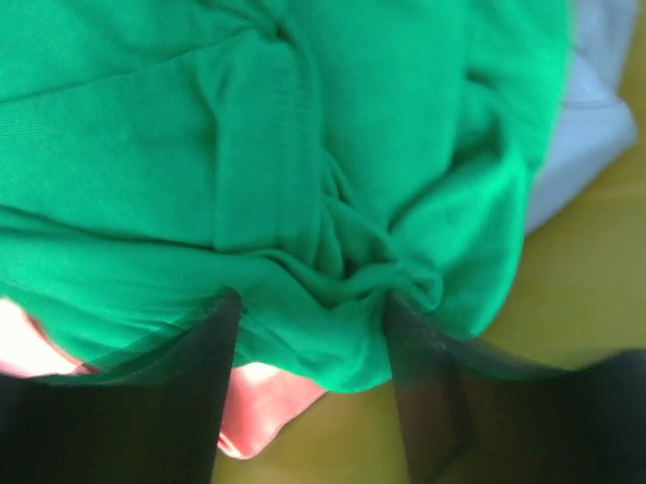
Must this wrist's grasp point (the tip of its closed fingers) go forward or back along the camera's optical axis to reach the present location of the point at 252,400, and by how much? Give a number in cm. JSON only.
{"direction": "forward", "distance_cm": 3.3}

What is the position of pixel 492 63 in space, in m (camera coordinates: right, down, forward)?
(0.051, -0.055, 0.119)

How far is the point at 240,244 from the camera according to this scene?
0.386ft

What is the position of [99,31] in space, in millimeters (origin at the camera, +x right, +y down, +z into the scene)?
(-56, -53, 97)

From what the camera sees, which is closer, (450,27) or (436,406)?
(436,406)

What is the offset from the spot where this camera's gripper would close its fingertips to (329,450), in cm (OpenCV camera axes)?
(0.6, 7.3, 2.6)

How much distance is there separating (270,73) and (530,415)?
0.097 meters

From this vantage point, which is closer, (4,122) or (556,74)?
(4,122)

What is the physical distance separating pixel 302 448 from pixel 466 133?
0.501ft

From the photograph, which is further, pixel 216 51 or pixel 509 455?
pixel 216 51

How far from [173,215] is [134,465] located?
65 millimetres

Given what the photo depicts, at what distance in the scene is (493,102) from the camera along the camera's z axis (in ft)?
0.405

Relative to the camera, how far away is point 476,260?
0.453ft

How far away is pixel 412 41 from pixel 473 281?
0.266 ft

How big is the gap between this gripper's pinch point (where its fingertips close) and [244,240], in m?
0.042

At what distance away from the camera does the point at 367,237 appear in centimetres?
12.5

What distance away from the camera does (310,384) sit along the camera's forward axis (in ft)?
0.611

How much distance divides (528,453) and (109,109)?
0.116 meters

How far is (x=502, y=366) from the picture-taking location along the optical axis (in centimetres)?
7.0

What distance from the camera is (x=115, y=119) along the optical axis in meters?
0.102

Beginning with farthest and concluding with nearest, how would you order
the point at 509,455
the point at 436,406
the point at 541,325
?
the point at 541,325 > the point at 436,406 > the point at 509,455

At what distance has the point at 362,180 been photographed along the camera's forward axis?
4.77 inches

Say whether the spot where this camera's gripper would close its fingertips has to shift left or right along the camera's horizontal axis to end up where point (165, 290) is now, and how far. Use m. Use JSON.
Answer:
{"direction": "left", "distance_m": 0.044}

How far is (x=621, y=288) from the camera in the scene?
13.5 centimetres

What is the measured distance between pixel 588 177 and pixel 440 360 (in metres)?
0.126

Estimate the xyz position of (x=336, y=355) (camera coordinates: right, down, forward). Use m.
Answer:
(0.004, 0.038, 0.136)

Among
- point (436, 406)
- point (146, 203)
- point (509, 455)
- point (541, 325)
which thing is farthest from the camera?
point (541, 325)
